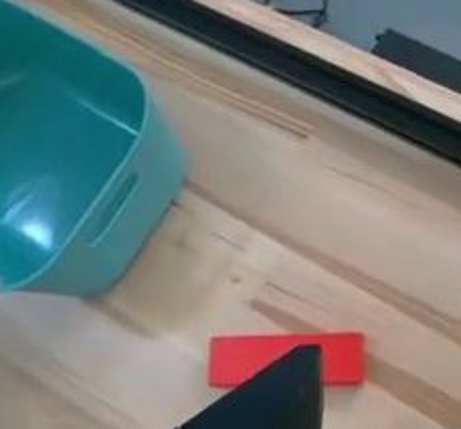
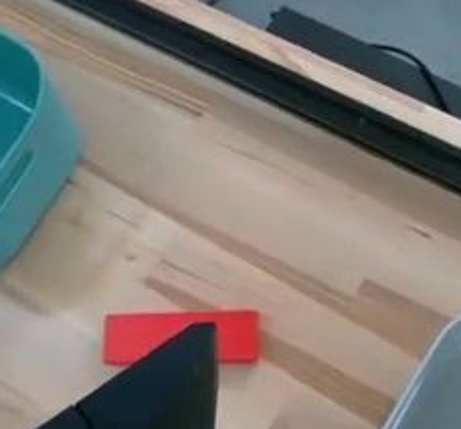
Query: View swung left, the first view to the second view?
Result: No.
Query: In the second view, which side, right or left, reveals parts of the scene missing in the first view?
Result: Right.
